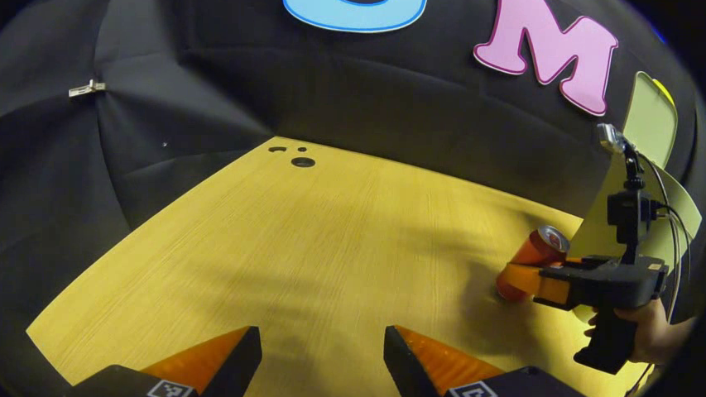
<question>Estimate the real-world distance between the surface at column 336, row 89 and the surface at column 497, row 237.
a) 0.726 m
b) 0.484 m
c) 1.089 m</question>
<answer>b</answer>
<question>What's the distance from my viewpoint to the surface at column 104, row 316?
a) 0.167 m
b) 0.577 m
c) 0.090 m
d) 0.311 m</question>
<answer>a</answer>
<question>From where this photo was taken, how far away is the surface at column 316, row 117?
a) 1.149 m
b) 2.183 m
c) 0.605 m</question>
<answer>c</answer>
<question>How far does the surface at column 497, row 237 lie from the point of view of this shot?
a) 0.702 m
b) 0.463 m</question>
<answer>b</answer>
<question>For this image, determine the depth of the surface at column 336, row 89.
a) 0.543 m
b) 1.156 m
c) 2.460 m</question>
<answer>a</answer>
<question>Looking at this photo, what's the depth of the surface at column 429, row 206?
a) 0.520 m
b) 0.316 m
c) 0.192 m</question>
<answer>a</answer>
